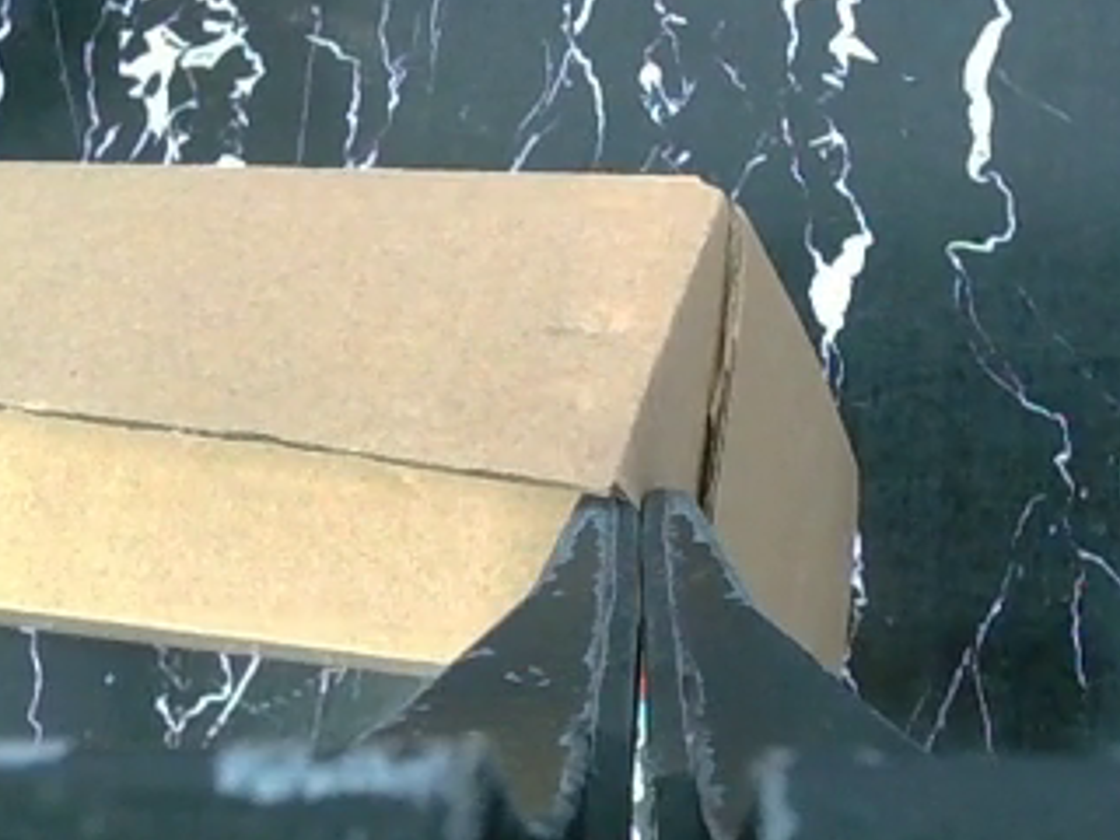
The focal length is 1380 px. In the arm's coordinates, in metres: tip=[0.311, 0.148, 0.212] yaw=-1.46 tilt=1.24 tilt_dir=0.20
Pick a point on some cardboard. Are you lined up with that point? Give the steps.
Cardboard: at (295, 414)
Where the gripper would land, going straight down: (850, 704)
Error right in the image ≈ -0.051 m
Error up in the image ≈ 0.021 m
Image right, in the arm's axes = (cos(yaw), sin(yaw)) = (cos(-1.46), sin(-1.46)) = (0.111, -0.994)
Image up, in the arm's axes = (-sin(yaw), cos(yaw)) = (0.994, 0.111)
Move = error right × image right + error up × image up = -0.051 × (0.111, -0.994) + 0.021 × (0.994, 0.111) = (0.015, 0.053) m
Target = tip + move = (0.311, 0.148) + (0.015, 0.053) = (0.326, 0.201) m
Distance to move = √(0.015² + 0.053²) = 0.055 m
Lined up (within 0.02 m)? 0.055 ≥ 0.02, so no
